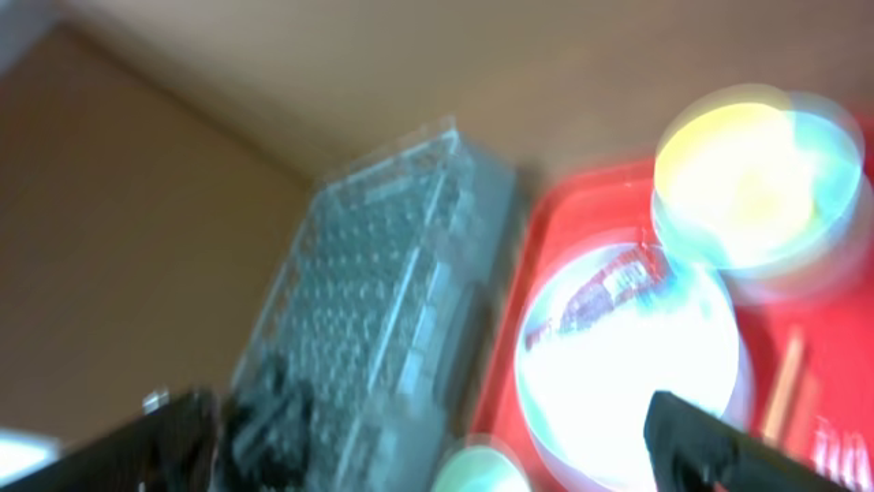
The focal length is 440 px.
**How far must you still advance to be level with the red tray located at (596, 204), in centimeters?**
Approximately 37.8 centimeters.

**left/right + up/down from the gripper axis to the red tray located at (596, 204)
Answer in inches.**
It's 6.8 inches right and 3.4 inches down.

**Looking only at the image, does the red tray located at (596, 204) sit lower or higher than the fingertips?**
The red tray located at (596, 204) is higher in the image.

